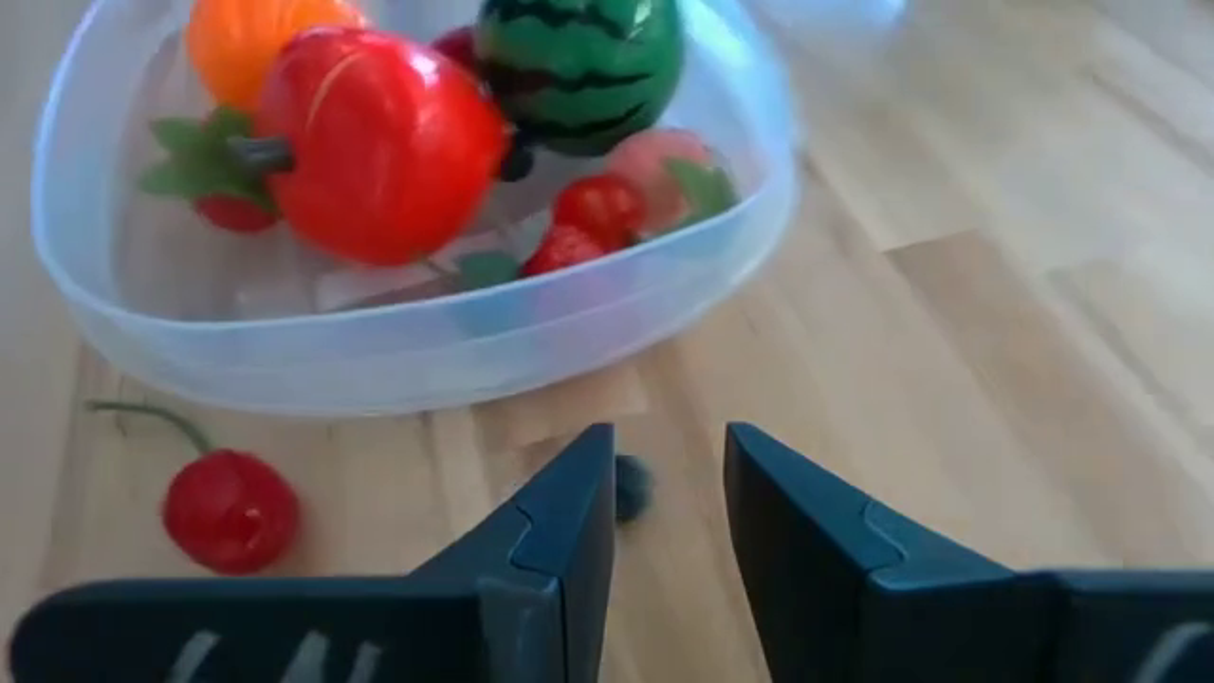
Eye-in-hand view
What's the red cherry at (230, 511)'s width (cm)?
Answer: Approx. 2.7 cm
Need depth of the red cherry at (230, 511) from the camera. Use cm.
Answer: Approx. 12.2 cm
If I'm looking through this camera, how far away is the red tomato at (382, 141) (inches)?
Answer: Approx. 5.4 in
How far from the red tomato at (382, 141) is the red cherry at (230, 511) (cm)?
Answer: Approx. 8.3 cm
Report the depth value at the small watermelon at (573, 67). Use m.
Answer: Approx. 0.155 m
